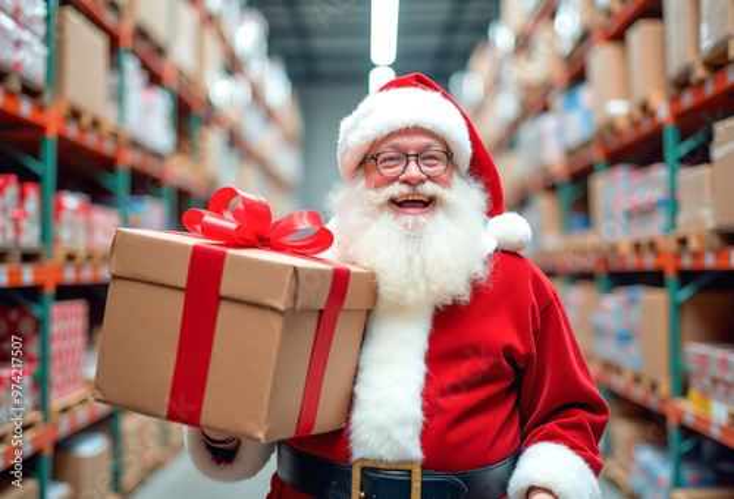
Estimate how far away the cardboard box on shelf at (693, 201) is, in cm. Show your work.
Edges: (692, 166), (695, 230)
True size ≈ 33.3 cm
Apparent size = √((695 − 692)² + (230 − 166)²) = 64 px
Focal length ≈ 560 px
Depth = focal length × true size ÷ apparent size = 560 × 33.3 ÷ 64 = 291.4 cm
